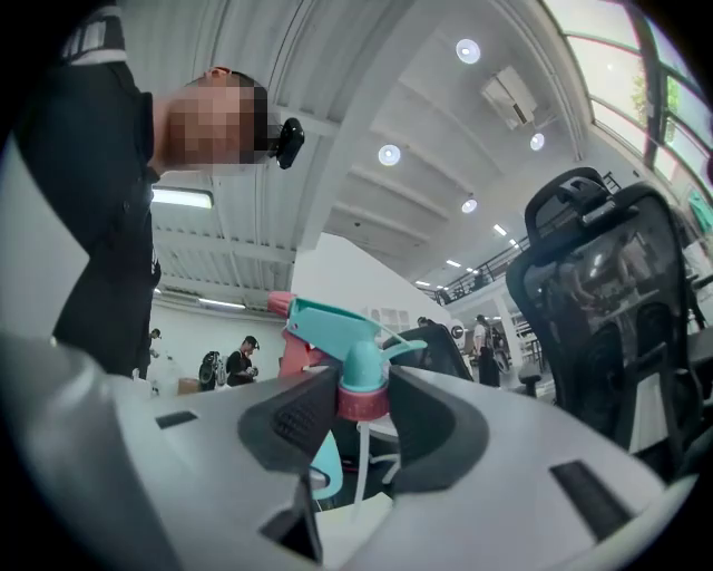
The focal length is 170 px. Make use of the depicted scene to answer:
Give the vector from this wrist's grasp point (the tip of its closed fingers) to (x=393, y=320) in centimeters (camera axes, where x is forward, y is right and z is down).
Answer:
(304.4, 58.7, 65.2)

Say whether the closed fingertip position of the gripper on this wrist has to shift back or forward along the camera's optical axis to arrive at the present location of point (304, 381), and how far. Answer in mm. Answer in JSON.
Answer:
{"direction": "back", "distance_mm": 29}

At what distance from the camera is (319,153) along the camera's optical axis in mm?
1309

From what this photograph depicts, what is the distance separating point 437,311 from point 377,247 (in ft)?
12.185

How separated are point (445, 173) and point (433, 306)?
3.970 m

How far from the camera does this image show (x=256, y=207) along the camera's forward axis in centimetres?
177.2

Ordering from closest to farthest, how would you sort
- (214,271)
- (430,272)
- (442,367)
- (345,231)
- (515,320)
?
1. (442,367)
2. (214,271)
3. (515,320)
4. (345,231)
5. (430,272)

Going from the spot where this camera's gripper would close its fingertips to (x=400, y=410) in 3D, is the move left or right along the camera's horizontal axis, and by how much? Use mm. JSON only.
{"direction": "right", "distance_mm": 29}

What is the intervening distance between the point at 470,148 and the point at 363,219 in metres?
3.915

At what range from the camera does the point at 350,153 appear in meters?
1.173

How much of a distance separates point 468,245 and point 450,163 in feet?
9.254

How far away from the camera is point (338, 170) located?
4.246ft

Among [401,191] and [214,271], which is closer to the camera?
[214,271]

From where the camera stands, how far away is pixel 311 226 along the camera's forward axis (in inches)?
72.59

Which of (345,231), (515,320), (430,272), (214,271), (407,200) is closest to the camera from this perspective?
(214,271)

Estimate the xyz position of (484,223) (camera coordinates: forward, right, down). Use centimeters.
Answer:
(479.2, 404.6, -201.9)

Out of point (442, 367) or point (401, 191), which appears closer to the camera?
point (442, 367)

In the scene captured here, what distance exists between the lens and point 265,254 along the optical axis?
236.9cm

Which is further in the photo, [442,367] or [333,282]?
[333,282]

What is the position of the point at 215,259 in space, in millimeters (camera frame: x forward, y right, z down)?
(2524, -2738, -453)

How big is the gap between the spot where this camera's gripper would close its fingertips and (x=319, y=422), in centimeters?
4.2

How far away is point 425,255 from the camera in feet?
22.491

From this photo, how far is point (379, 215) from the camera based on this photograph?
18.227 feet

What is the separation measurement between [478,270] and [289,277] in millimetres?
5964

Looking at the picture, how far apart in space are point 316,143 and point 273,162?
47.6cm

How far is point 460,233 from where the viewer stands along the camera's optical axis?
5491mm

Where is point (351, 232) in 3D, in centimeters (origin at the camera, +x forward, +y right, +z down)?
(590.5, -42.9, -184.1)
